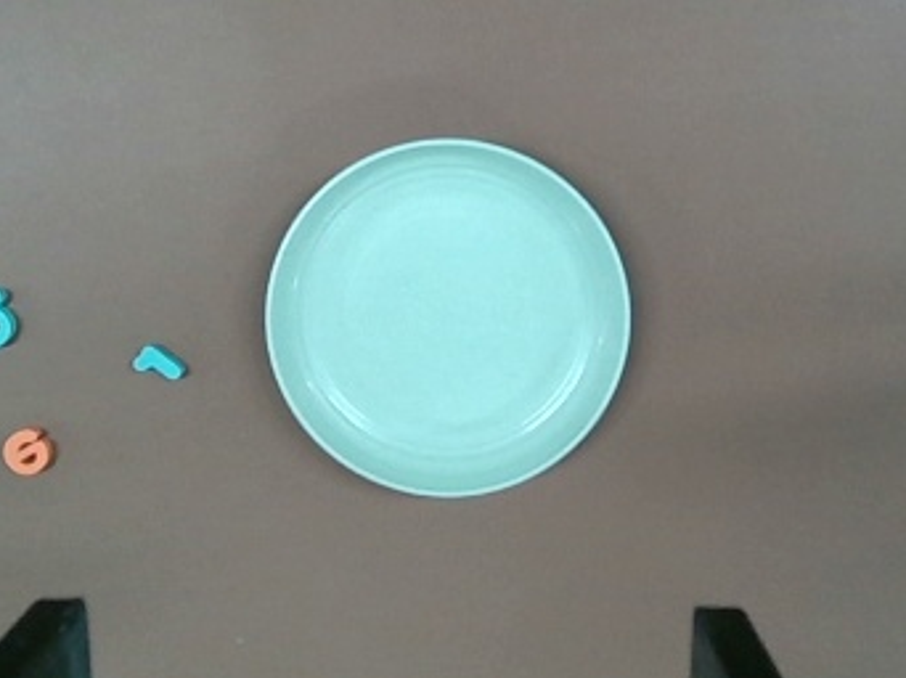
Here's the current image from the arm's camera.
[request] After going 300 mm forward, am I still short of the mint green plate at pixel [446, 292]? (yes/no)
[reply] Yes
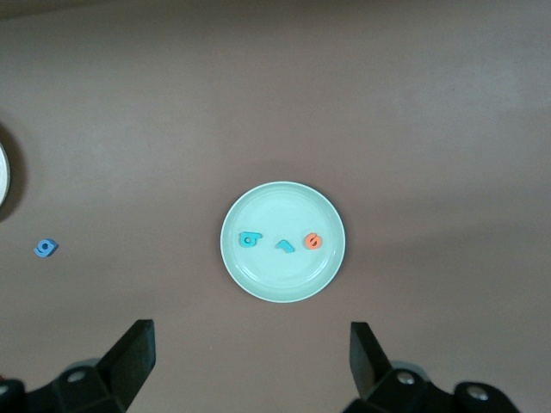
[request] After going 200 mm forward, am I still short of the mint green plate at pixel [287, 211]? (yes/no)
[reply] Yes
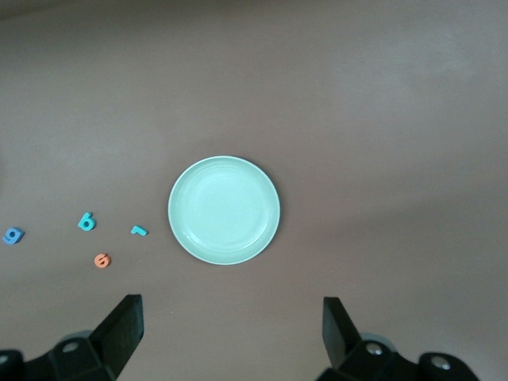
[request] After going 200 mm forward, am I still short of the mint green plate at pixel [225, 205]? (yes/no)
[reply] Yes
